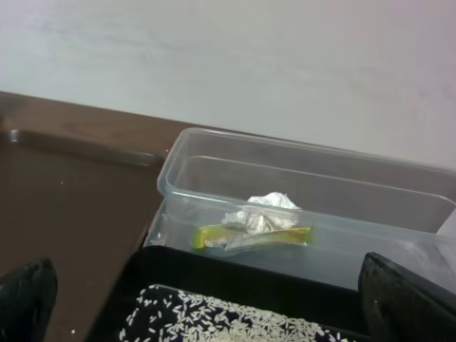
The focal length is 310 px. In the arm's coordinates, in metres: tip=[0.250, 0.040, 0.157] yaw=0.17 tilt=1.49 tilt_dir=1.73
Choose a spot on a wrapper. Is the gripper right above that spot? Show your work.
Wrapper: at (257, 238)
Going straight down, the gripper lands: below the image
Gap right in the image ≈ 0.064 m
Gap up in the image ≈ 0.161 m
Image right, in the arm's axes = (cos(yaw), sin(yaw)) = (cos(0.17), sin(0.17)) = (0.986, 0.169)
Image up, in the arm's axes = (-sin(yaw), cos(yaw)) = (-0.169, 0.986)
Move = gap right * image right + gap up * image up = 0.064 * (0.986, 0.169) + 0.161 * (-0.169, 0.986) = (0.036, 0.170) m
Target = tip + move = (0.250, 0.040) + (0.036, 0.170) = (0.286, 0.210) m
Distance to move = sqrt(0.036^2 + 0.170^2) = 0.174 m
Lined up (within 0.02 m)? 0.174 >= 0.02, so no
